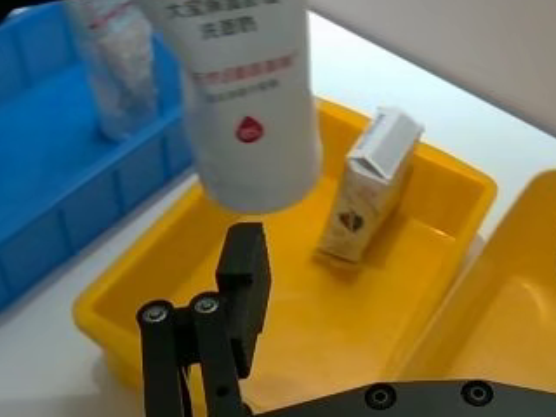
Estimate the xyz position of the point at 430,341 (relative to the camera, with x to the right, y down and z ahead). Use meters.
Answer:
(0.095, 0.083, 0.422)

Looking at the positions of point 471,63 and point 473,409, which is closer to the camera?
point 473,409

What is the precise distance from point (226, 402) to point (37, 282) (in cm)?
39.6

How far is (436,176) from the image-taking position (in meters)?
0.522

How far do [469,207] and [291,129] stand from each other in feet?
1.038

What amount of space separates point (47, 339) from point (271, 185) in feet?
0.928

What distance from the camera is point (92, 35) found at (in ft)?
1.639

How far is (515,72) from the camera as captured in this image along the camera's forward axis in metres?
0.629

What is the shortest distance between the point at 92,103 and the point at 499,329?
39.1 cm

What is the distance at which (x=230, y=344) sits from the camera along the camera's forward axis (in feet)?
0.491

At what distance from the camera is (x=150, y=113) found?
566 mm

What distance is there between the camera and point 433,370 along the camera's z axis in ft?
1.511

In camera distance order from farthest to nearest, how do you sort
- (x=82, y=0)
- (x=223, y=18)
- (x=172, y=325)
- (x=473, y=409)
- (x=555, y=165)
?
(x=555, y=165) → (x=82, y=0) → (x=223, y=18) → (x=172, y=325) → (x=473, y=409)

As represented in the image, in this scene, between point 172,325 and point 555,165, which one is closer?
point 172,325

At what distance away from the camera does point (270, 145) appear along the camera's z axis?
0.242 m

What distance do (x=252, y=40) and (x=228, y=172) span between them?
0.192ft

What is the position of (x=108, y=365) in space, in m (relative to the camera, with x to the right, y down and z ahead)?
(-0.107, 0.101, 0.470)

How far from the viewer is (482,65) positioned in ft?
2.138

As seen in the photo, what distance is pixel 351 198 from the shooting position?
0.466 metres

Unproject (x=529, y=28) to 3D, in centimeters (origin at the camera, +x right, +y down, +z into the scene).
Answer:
(22.8, -16.4, 58.9)

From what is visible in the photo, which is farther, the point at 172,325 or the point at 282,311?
the point at 282,311

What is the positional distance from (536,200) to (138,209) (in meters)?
0.299

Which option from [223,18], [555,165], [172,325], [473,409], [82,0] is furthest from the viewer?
[555,165]
